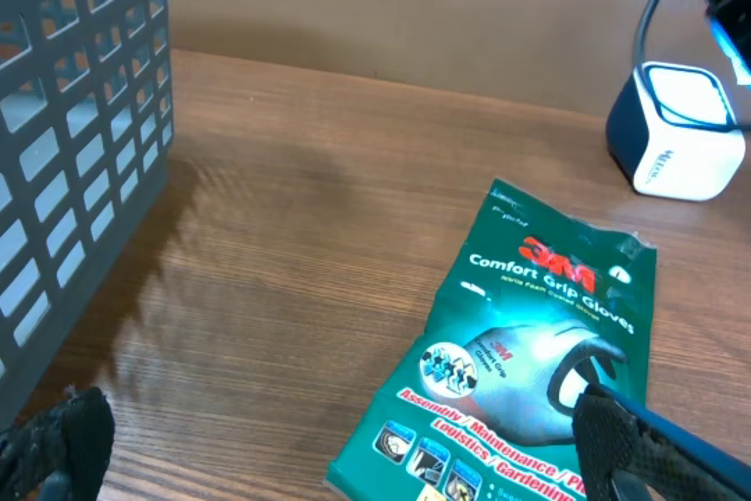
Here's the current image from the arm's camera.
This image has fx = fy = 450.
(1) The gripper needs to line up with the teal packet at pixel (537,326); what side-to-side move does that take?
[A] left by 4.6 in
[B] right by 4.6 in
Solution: B
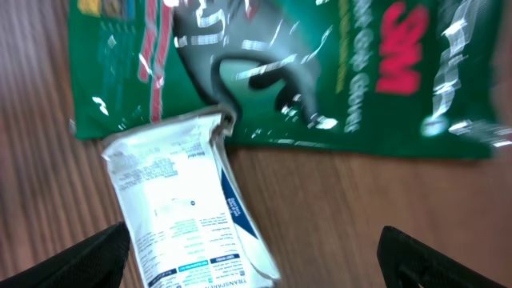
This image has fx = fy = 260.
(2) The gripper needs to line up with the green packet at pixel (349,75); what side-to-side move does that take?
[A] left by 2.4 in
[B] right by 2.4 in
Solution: B
